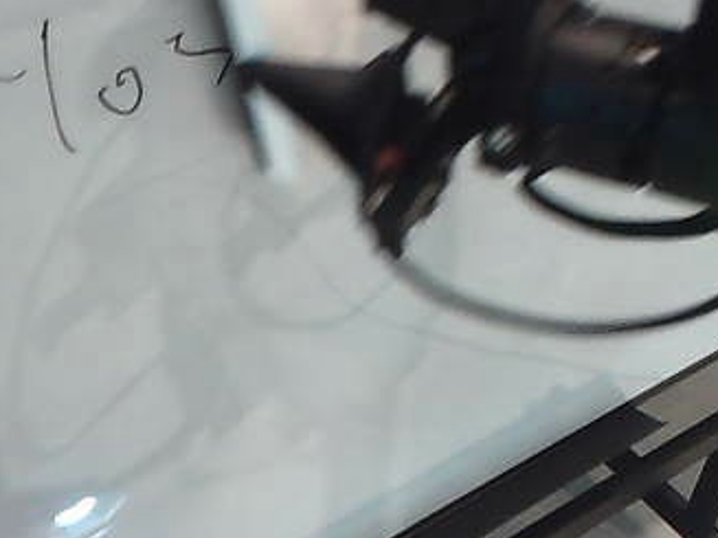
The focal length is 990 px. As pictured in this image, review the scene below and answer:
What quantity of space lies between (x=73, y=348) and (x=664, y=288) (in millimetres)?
452

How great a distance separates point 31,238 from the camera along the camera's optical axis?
0.37 metres

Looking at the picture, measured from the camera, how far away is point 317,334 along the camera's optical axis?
0.51 meters

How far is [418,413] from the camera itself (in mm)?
614

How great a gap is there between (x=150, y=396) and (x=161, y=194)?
0.11 m

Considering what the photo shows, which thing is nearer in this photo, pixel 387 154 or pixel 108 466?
pixel 387 154

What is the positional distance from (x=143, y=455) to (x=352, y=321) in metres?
0.12

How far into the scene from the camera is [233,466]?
0.53 m

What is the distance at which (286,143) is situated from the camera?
1.351ft

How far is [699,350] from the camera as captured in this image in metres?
0.82

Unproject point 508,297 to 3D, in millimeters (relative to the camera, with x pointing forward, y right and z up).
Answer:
(596, 89, -17)

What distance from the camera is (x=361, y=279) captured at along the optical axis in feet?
1.65

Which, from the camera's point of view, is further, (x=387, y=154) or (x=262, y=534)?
(x=262, y=534)

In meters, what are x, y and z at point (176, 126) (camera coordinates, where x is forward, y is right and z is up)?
(0.375, -0.070, 0.054)

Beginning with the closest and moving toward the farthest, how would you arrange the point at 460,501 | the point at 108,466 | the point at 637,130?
the point at 637,130, the point at 108,466, the point at 460,501

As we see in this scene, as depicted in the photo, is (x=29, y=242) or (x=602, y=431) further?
(x=602, y=431)

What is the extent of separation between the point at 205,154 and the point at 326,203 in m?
0.08

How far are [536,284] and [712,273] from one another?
0.692 feet

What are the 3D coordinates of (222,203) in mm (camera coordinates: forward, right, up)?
(413, -57, 28)

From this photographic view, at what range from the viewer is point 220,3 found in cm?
35.6

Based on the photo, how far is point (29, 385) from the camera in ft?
1.34

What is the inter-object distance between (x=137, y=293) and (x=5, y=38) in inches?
5.20

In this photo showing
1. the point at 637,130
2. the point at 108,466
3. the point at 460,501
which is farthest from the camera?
the point at 460,501
